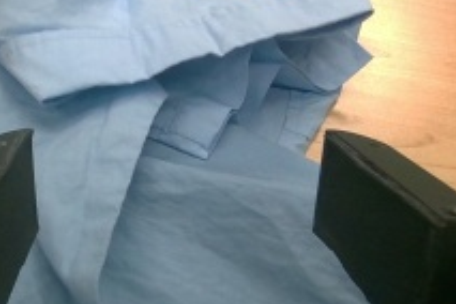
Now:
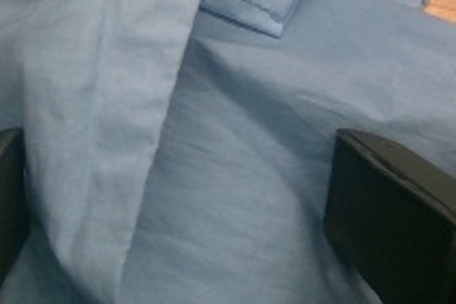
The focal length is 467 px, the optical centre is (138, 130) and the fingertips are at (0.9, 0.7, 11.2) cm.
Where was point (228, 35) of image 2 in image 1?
[173, 157]
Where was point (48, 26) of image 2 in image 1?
[57, 154]
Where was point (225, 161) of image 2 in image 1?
[166, 230]
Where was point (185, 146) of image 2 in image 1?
[140, 221]
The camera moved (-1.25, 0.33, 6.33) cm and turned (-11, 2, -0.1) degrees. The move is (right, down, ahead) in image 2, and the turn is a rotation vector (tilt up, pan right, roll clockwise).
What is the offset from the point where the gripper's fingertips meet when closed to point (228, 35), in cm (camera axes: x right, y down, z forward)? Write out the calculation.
Match in image 1: (173, 157)
Lens distortion: small
With the camera's turn undone = (173, 157) rotated by (11, -2, 0.1) degrees = (157, 67)
Shift in x = 157 − 228 = -71 px
Pixels from centre = 157 − 138 = 19 px
Depth = (focal length × move right − pixels from centre × move ahead) / shift = (467 × (-1.25) − 19 × 6.33) / (-71) = (-583.75 − 120.27) / (-71) = -704.02 / (-71) = 9.9 cm
Right of the camera = (x − centre x) × depth / focal length = (228 − 138) × 9.9 / 467 = 1.9 cm
Down from the camera = (y − centre y) × depth / focal length = (35 − 130) × 9.9 / 467 = -2.0 cm
From the fingertips = (right, down, depth) − fingertips = (1.9, -2.0, 9.9) − (0.9, 0.7, 11.2) = (1.0, -2.7, -1.3) cm
Would closing now pinch that exact spot? no
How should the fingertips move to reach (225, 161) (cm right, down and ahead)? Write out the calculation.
Match in image 1: (166, 230)
Lens distortion: small
With the camera's turn undone = (166, 230) rotated by (11, -2, 0.1) degrees = (149, 139)
Shift in x = 149 − 225 = -76 px
Pixels from centre = 149 − 138 = 11 px
Depth = (focal length × move right − pixels from centre × move ahead) / shift = (467 × (-1.25) − 11 × 6.33) / (-76) = (-583.75 − 69.63) / (-76) = -653.38 / (-76) = 8.6 cm
Right of the camera = (x − centre x) × depth / focal length = (225 − 138) × 8.6 / 467 = 1.6 cm
Down from the camera = (y − centre y) × depth / focal length = (161 − 130) × 8.6 / 467 = 0.6 cm
From the fingertips = (right, down, depth) − fingertips = (1.6, 0.6, 8.6) − (0.9, 0.7, 11.2) = (0.7, -0.1, -2.6) cm
Would closing now pinch that exact spot? yes
